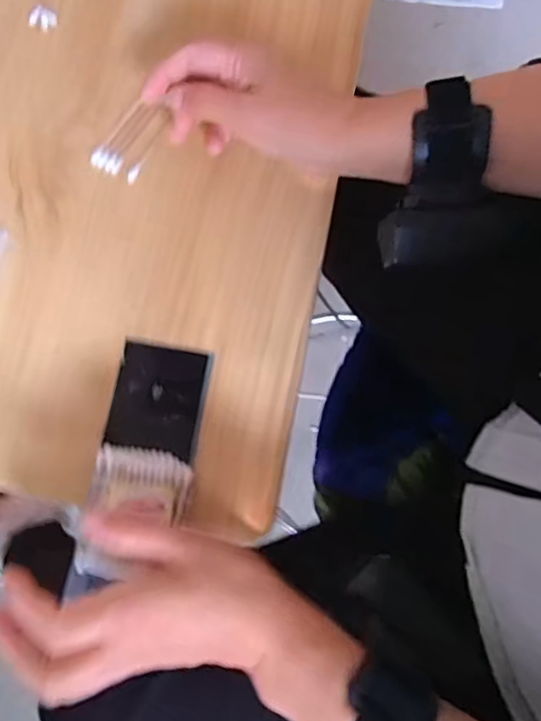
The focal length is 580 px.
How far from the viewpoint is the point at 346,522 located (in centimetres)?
48.2

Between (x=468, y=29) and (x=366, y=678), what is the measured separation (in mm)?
1136

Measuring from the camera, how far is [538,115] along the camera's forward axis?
299mm

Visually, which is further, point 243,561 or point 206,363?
point 206,363

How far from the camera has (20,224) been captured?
358 millimetres

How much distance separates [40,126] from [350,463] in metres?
0.350

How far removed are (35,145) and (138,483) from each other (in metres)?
0.238

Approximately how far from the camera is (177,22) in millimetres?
390

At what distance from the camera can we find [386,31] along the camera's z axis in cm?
103.4

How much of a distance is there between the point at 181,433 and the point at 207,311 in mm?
82

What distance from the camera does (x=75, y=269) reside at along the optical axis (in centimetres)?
36.3

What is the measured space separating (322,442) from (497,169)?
252 mm

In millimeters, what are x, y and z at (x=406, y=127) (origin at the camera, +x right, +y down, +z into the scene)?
(67, -125, 313)

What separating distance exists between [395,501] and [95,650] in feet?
0.919

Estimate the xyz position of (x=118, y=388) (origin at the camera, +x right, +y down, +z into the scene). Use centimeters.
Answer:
(-10.4, 1.7, 36.6)

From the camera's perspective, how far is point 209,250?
38.8 cm

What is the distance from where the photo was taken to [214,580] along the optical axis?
283 millimetres

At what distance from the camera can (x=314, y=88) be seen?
0.316m

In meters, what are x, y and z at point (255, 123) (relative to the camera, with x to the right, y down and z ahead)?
(-0.012, -0.134, 0.316)

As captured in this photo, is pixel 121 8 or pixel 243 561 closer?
pixel 243 561
